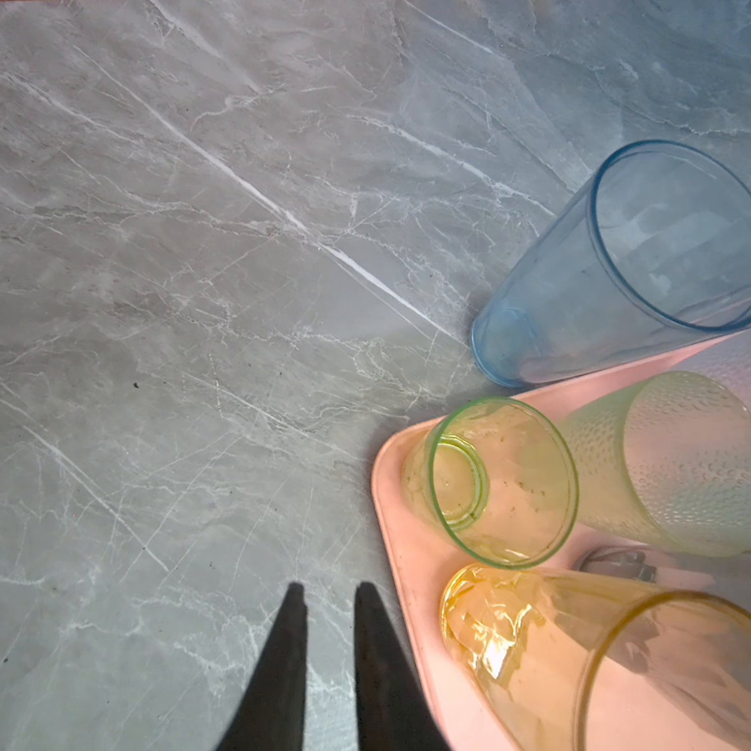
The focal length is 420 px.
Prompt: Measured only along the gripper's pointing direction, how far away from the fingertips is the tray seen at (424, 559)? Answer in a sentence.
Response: The forward offset of the tray from the gripper's fingertips along the approach axis is 11.8 centimeters.

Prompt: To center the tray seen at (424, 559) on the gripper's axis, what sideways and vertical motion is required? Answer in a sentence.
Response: The sideways and vertical offset from the gripper's axis to the tray seen at (424, 559) is 5.5 centimeters right and 12.5 centimeters down.

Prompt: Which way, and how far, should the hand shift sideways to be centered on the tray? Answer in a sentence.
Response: The lateral shift required before the jaws line up with the tray is 5.5 centimeters right.

